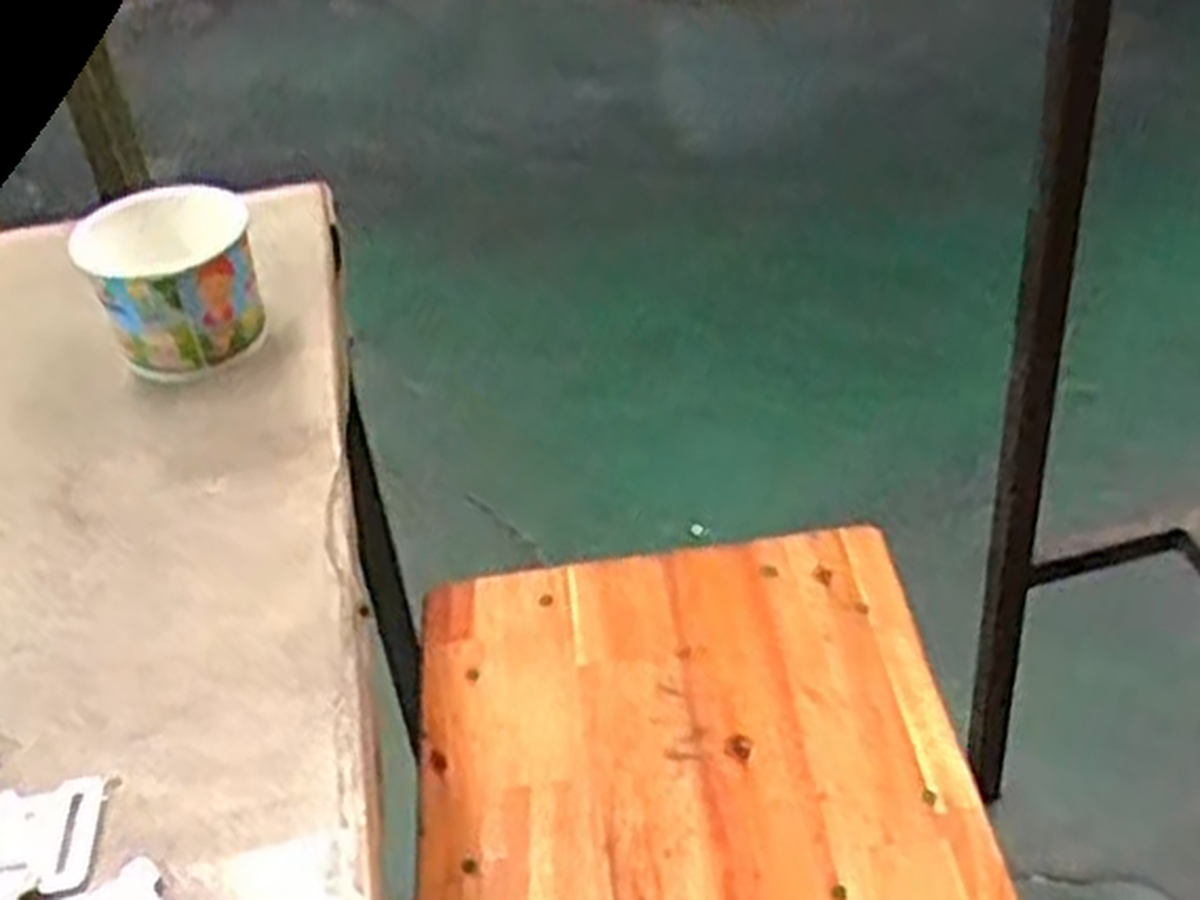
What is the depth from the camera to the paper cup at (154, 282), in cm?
77.3
